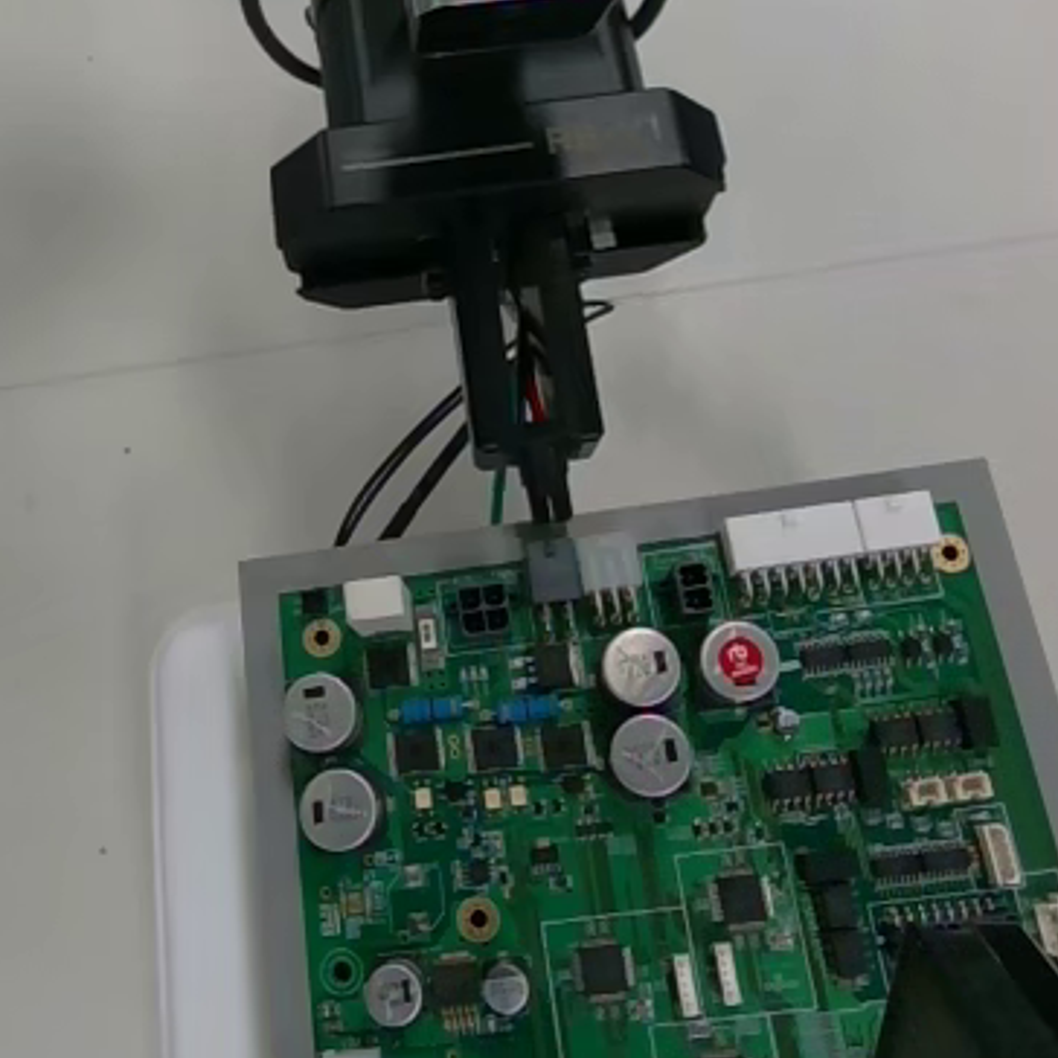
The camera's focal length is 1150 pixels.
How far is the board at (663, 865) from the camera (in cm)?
26.0
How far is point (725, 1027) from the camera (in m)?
0.25
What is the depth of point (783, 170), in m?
0.48
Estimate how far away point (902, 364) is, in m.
0.44
